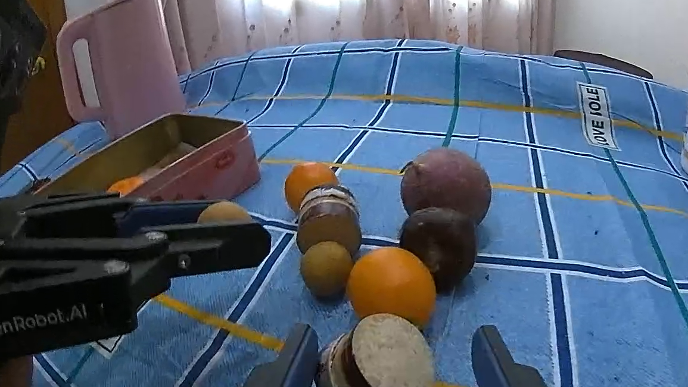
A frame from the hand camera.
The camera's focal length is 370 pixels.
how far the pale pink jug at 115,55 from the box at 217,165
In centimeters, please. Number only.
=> 35
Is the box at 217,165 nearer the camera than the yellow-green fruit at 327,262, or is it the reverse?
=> yellow-green fruit
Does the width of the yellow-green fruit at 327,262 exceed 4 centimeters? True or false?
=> False.
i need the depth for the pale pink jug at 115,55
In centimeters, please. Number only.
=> 35
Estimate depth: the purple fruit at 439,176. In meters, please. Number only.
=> 0.18
